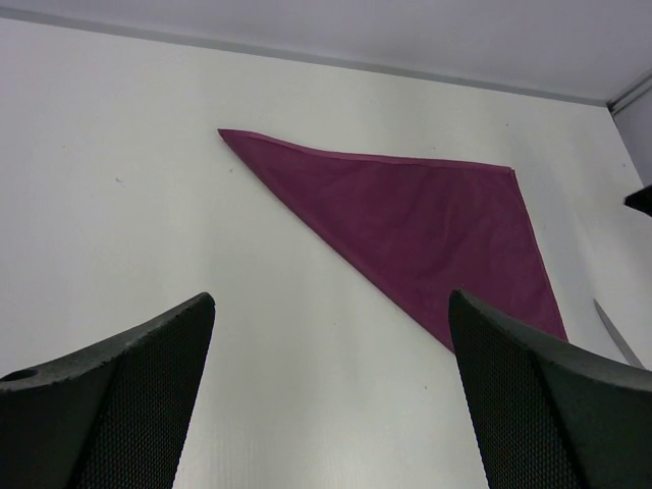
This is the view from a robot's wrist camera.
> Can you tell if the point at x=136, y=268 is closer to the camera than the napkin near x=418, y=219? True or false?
True.
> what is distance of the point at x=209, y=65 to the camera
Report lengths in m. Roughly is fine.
About 0.56 meters.
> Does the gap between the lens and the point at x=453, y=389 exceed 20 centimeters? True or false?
True.
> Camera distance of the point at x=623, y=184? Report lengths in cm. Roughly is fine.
The depth is 75 centimeters.
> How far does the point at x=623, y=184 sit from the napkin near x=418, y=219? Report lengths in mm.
roughly 473 millimeters
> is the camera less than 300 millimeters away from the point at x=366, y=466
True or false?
False.
